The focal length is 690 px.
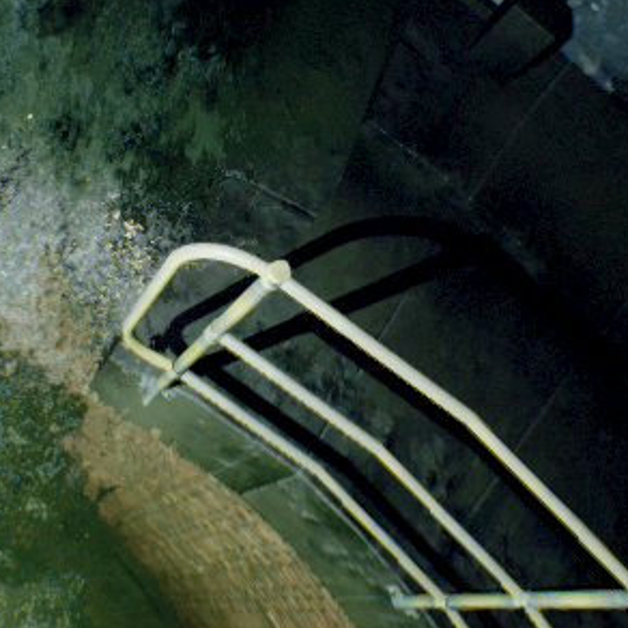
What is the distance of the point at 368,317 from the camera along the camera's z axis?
3610mm

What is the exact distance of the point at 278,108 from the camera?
3.92 metres

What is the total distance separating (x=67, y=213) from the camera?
11.2 feet

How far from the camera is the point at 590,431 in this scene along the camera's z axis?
13.3ft

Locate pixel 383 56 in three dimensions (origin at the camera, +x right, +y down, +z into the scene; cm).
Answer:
(45, -172, 442)

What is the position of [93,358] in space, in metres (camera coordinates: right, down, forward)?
(-1.28, 0.23, 3.93)

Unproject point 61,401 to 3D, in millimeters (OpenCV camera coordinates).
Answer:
(-1783, 581, 4789)

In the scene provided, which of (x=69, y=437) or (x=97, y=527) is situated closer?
(x=69, y=437)

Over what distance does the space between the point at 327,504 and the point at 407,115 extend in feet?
7.60

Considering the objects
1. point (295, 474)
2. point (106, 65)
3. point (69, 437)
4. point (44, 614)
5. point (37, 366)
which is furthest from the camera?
point (44, 614)

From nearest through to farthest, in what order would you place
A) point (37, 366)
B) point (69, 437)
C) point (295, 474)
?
point (295, 474), point (37, 366), point (69, 437)

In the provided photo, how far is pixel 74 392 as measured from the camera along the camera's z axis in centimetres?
455

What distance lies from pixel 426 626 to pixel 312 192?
84.5 inches

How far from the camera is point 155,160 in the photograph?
3628 millimetres

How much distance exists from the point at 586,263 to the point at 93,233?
2.95 meters

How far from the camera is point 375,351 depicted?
2.04 meters

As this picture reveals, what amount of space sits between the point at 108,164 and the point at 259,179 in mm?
809

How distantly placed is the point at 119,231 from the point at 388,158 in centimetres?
165

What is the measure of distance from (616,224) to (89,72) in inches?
134

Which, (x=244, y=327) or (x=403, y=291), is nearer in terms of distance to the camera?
(x=244, y=327)

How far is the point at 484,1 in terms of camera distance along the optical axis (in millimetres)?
4500

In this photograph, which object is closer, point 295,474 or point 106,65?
point 295,474

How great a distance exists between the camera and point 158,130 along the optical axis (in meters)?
3.65
